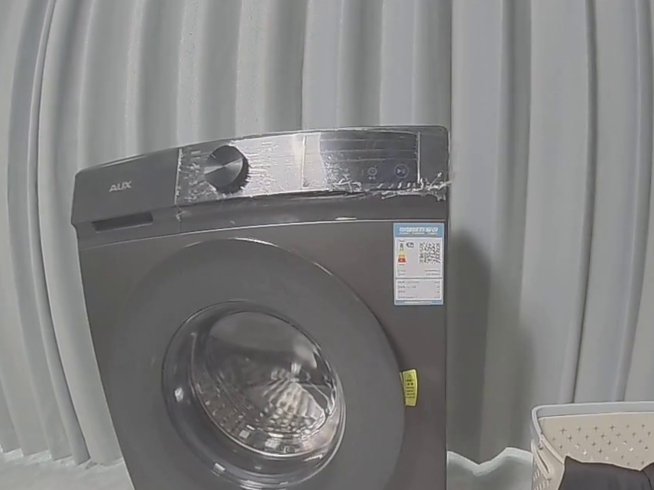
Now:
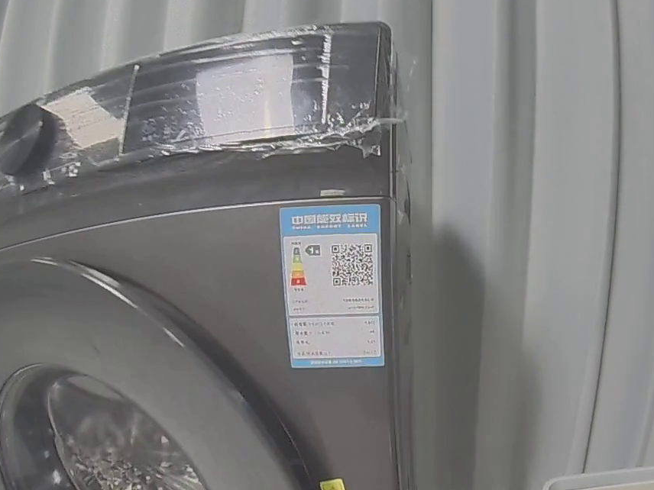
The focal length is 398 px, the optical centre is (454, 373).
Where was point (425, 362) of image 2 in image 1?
[445, 334]
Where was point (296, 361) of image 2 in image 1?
[397, 301]
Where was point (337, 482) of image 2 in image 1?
[412, 372]
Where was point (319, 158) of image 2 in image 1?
[414, 199]
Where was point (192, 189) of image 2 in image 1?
[344, 209]
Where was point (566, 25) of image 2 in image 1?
[555, 73]
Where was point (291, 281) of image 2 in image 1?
[398, 260]
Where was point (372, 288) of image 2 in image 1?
[439, 265]
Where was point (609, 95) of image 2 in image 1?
[586, 130]
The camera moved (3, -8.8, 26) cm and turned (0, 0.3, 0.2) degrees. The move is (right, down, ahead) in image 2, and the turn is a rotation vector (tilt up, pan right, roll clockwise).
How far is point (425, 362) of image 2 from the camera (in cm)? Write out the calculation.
Match in image 1: (445, 334)
Lens distortion: small
Without the rotation = (445, 334) rotated by (0, -0.3, -0.2) degrees = (443, 334)
Shift in y = 334 - 362 = -28 px
Pixels from centre = 334 - 373 = -39 px
Depth = (focal length · move down - pixels from centre · move ahead) / shift = (398 · (-8.8) - (-39) · 26) / (-28) = (-3502.4 - (-1014)) / (-28) = -2488.4 / (-28) = 88.9 cm
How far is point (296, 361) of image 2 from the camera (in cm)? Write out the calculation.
Match in image 1: (397, 301)
Lens distortion: too large to triangulate
Estimated depth ≈ 27.0 cm
